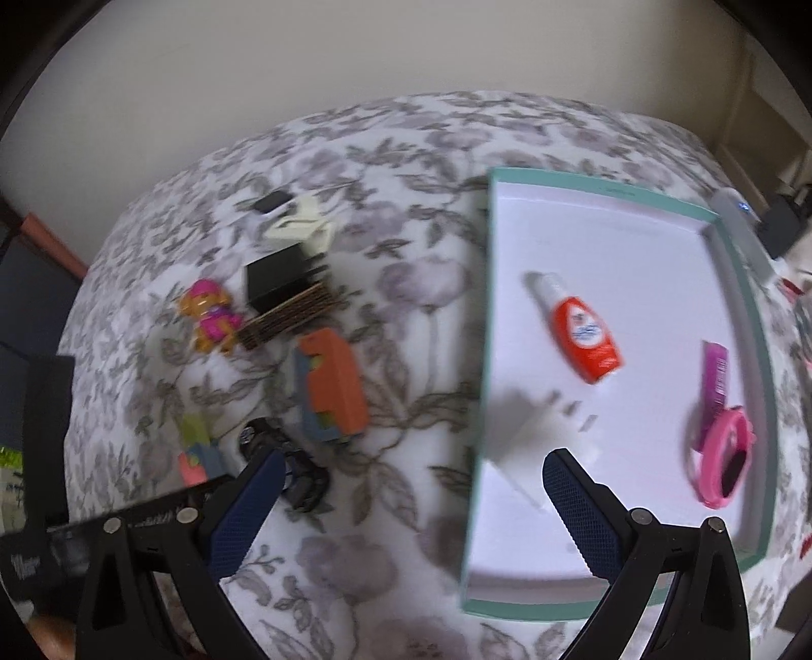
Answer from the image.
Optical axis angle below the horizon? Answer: Around 62 degrees.
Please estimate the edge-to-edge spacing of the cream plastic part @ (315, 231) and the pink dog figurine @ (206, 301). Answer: Around 5.8 cm.
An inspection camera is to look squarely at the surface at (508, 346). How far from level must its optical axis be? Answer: Around 89 degrees.
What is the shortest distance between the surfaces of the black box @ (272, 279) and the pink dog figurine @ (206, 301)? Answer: Around 2.1 cm.
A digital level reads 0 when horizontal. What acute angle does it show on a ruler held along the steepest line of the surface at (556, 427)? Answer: Around 2 degrees.
